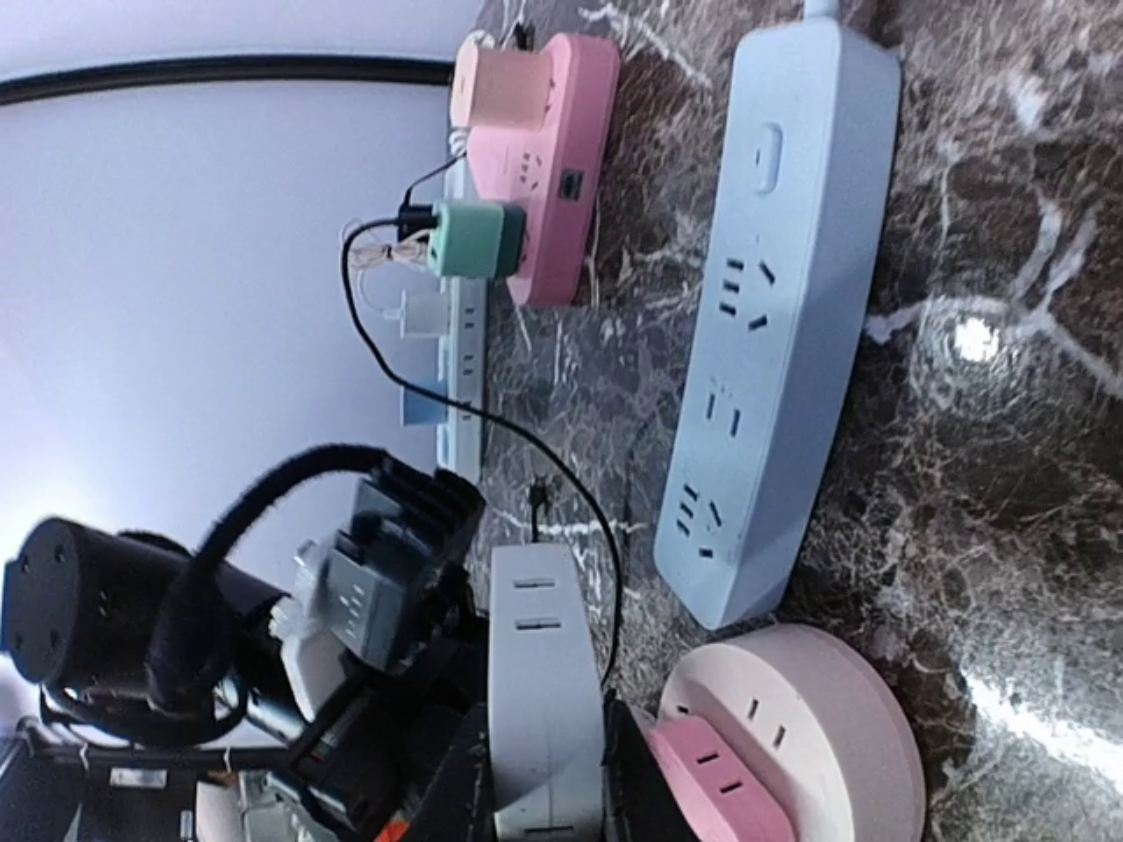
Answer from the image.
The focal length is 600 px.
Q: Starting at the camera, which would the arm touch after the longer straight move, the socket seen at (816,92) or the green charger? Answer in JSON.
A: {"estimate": "the green charger"}
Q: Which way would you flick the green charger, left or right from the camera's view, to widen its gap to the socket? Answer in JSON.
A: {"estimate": "left"}
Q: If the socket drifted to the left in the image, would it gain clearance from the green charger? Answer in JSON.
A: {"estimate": "no"}
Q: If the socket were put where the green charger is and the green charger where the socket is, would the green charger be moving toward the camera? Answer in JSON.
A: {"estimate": "yes"}
